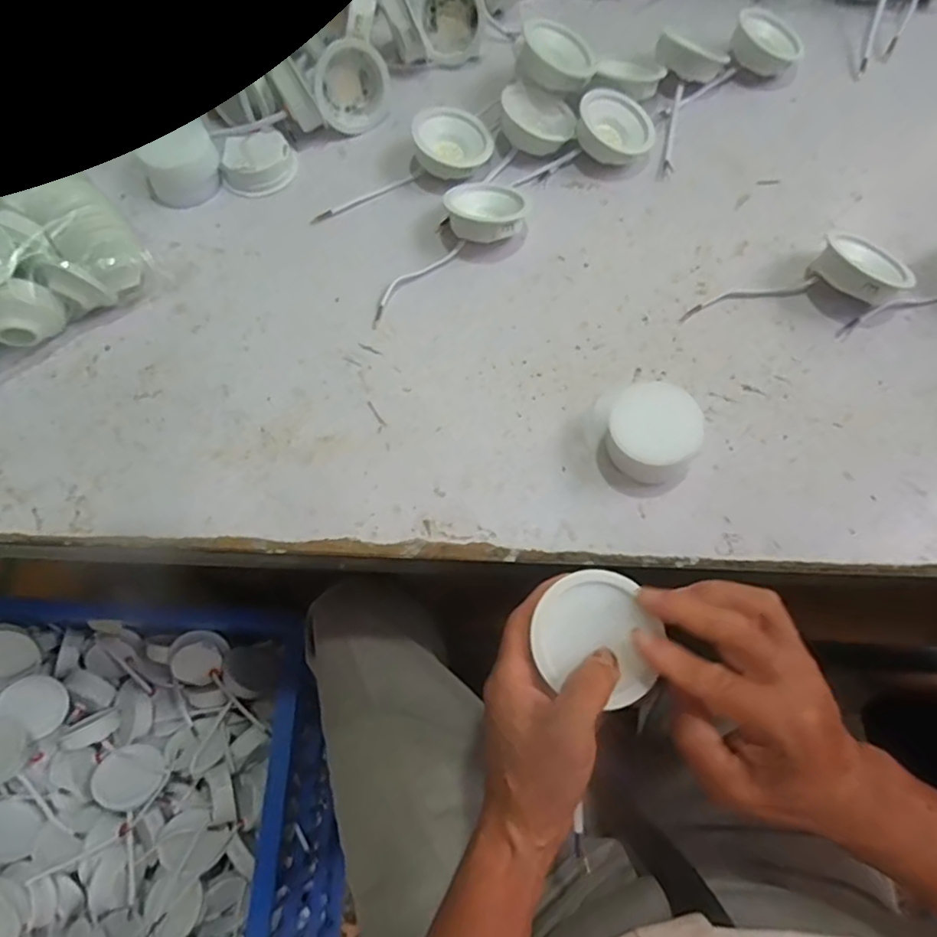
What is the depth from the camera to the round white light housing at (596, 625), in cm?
32.7
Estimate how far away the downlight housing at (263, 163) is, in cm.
54.7
